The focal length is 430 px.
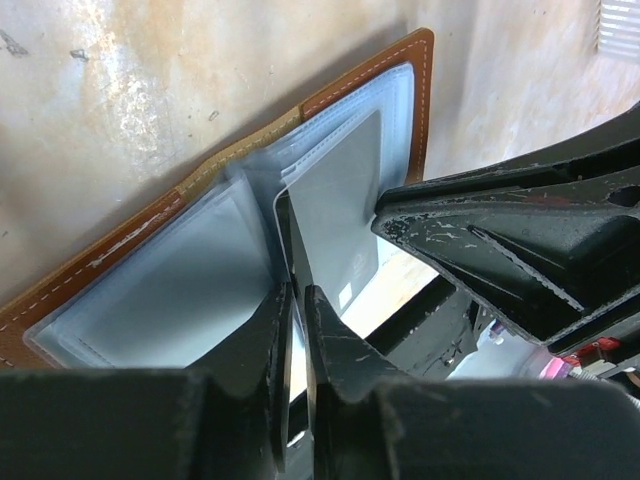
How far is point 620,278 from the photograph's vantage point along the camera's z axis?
148 mm

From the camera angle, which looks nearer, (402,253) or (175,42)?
(175,42)

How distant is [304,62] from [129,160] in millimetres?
59

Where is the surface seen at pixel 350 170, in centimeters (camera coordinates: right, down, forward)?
(1.1, -2.5, 15.6)

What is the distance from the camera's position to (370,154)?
0.525 ft

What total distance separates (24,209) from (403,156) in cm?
13.4

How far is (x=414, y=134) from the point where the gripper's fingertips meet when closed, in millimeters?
83

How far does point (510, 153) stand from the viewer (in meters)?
0.280

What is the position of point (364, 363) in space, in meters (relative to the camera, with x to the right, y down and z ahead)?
(0.008, 0.023, 0.083)

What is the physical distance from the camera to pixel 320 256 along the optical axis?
166 millimetres

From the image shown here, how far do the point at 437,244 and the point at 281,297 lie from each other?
0.217 ft

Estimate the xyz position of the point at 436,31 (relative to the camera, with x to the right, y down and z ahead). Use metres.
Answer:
(0.044, -0.080, 0.167)

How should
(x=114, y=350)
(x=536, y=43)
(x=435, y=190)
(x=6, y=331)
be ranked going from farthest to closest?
1. (x=536, y=43)
2. (x=435, y=190)
3. (x=114, y=350)
4. (x=6, y=331)

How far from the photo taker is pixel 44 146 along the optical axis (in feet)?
0.283

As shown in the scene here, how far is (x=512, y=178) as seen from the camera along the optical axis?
160 mm

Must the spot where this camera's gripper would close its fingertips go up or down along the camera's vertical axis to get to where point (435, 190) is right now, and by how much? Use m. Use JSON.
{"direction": "up", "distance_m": 0.038}

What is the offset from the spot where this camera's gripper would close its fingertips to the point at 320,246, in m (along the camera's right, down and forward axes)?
(0.008, -0.017, 0.014)

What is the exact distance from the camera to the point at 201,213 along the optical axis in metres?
0.121

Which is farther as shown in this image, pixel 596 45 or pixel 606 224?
pixel 596 45

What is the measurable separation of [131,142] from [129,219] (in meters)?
0.020

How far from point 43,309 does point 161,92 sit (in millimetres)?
58

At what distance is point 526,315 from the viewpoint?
17.2 cm

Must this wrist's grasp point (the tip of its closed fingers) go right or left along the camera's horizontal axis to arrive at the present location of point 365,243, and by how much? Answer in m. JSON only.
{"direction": "right", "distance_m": 0.028}

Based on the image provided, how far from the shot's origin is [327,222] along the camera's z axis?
0.525 ft

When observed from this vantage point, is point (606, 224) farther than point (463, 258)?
No

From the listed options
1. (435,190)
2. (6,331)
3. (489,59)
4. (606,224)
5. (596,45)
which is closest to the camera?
(6,331)

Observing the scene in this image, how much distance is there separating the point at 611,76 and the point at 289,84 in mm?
363
